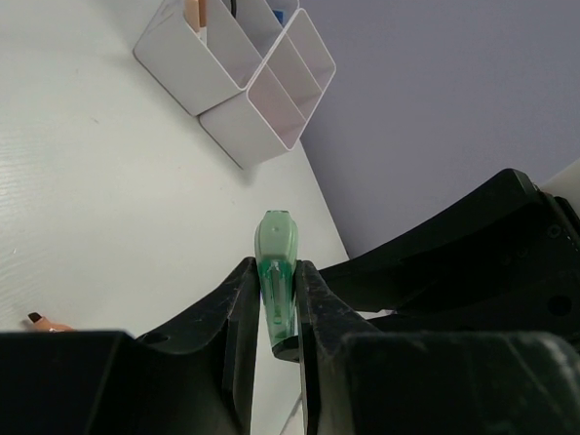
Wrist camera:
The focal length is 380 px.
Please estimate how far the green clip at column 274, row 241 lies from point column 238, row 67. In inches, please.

13.5

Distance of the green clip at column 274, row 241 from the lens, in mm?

125

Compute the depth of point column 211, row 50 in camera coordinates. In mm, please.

405

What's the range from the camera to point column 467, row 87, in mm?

646

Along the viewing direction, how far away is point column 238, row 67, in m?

0.419

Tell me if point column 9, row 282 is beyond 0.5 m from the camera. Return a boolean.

false

